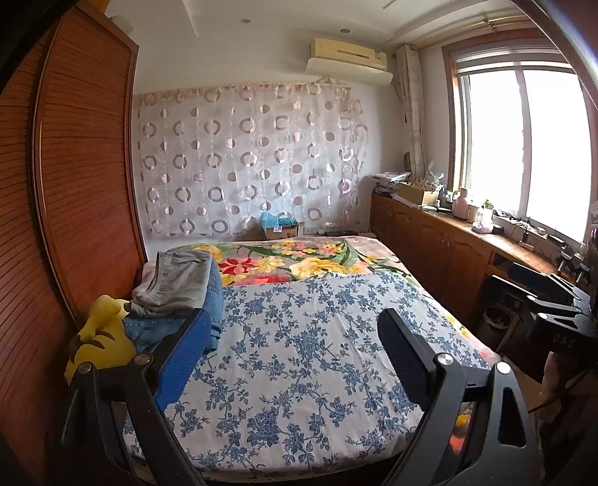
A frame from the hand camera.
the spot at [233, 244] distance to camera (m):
1.480
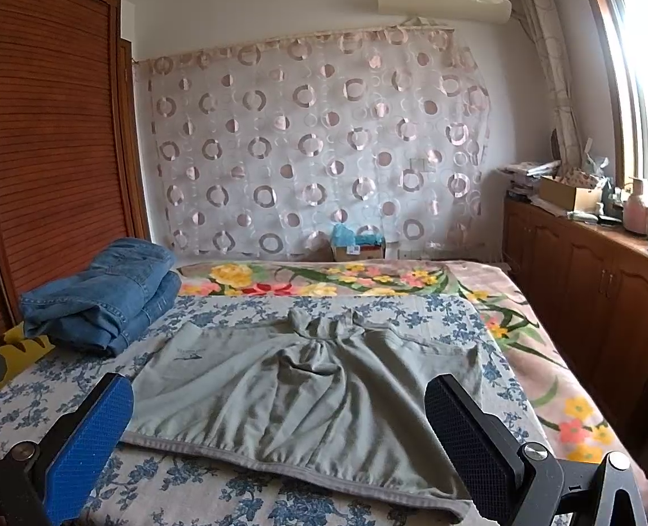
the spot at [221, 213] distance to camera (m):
2.169
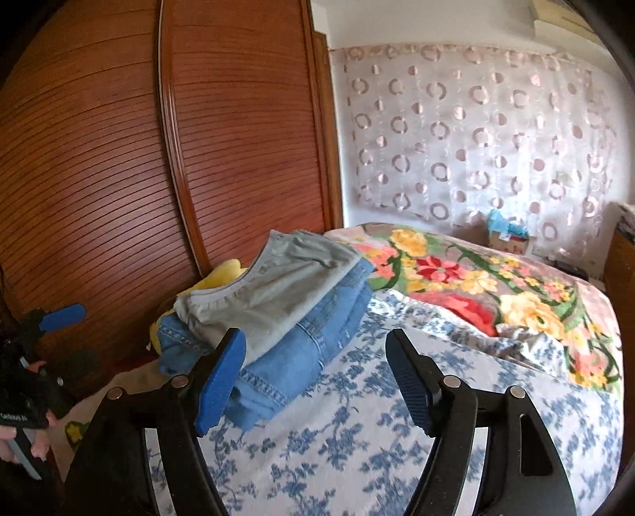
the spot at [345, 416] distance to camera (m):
0.276
